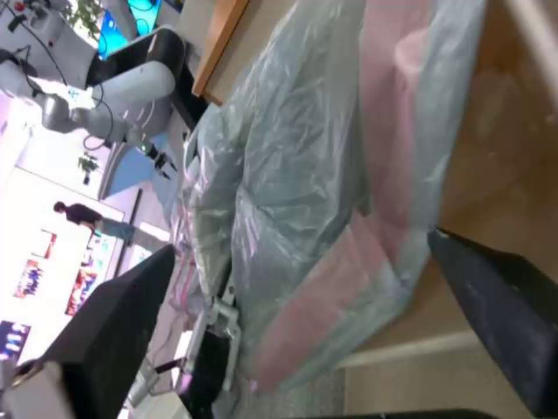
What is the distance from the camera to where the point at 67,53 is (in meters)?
1.341

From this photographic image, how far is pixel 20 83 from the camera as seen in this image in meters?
1.227

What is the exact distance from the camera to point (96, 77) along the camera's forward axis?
1.415m

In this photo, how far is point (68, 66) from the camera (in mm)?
1347
